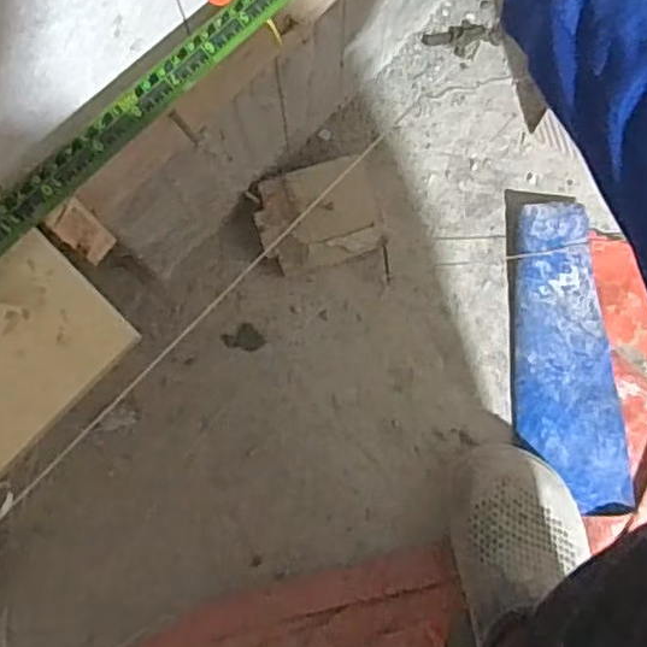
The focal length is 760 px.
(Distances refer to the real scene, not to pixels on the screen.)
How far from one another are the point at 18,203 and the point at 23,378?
0.080m

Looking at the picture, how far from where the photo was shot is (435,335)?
0.756 metres

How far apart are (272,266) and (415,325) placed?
151 mm

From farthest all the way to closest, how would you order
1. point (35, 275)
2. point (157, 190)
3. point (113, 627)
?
1. point (113, 627)
2. point (157, 190)
3. point (35, 275)

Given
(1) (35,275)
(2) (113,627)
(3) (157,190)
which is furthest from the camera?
(2) (113,627)

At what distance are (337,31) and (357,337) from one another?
297mm

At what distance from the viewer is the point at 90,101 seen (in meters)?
0.363

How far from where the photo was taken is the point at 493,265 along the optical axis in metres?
0.761

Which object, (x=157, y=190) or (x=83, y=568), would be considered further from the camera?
(x=83, y=568)

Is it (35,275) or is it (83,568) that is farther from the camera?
(83,568)

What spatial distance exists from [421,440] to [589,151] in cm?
45.0

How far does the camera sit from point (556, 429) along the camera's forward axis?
72.5 cm

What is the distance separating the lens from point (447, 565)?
71.5 cm

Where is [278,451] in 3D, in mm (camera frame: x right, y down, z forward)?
(-40, 109, 746)

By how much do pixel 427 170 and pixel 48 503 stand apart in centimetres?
47.5

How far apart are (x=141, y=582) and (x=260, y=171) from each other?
0.380 meters

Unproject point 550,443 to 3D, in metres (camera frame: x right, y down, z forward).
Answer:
(0.207, 0.101, 0.724)

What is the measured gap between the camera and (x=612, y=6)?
0.308 meters

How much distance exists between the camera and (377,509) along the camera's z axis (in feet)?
2.395

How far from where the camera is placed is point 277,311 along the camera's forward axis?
29.84 inches

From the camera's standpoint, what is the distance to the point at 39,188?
0.357 meters

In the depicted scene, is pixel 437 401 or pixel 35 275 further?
pixel 437 401

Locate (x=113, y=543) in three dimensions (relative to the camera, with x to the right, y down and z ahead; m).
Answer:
(-0.186, 0.185, 0.738)
